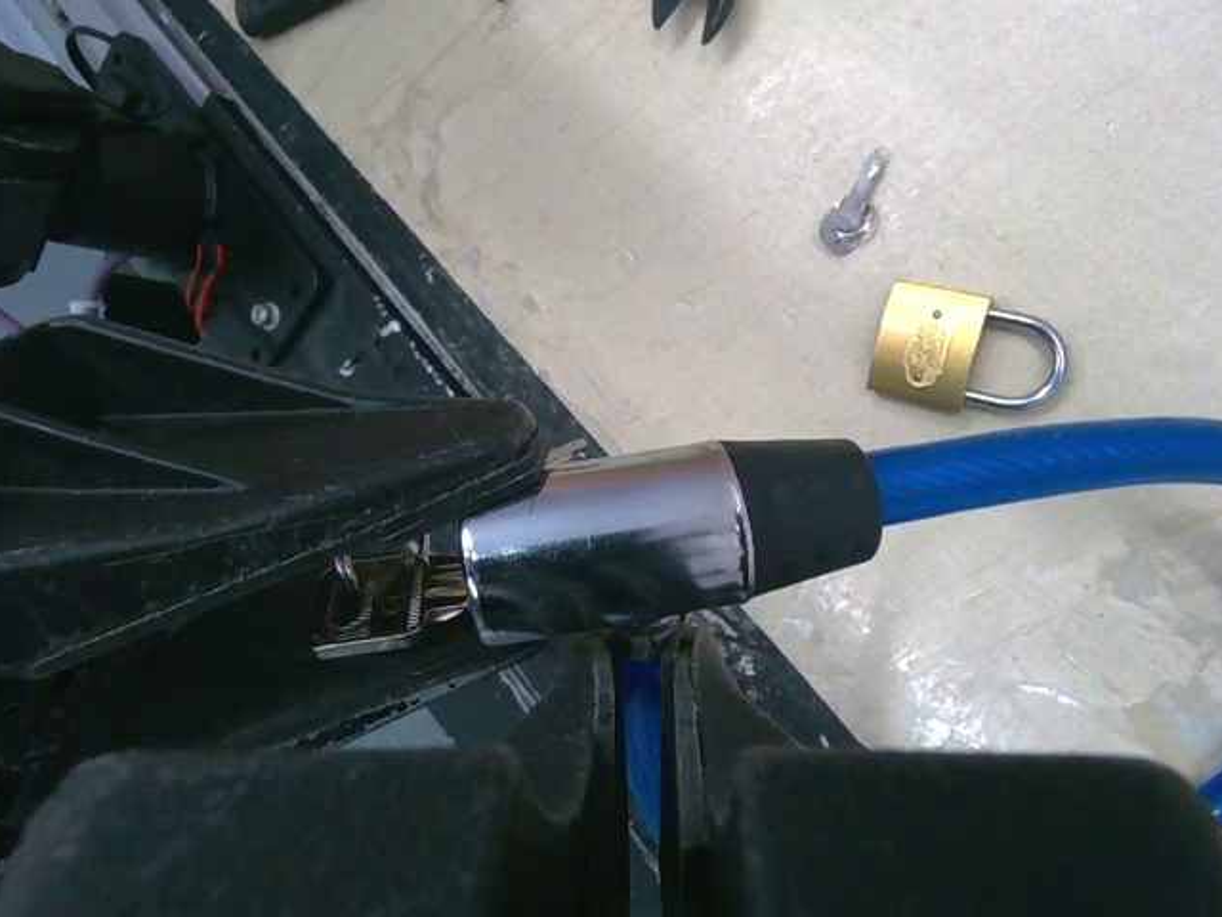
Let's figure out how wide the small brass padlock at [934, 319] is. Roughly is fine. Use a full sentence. Edge to edge, the small brass padlock at [934, 319] spans 34 mm.
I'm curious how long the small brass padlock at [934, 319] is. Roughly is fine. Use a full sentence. At its longest, the small brass padlock at [934, 319] measures roughly 57 mm.
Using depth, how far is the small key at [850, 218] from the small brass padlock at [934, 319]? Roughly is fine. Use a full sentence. The actual distance between the small key at [850, 218] and the small brass padlock at [934, 319] is close to 47 mm.
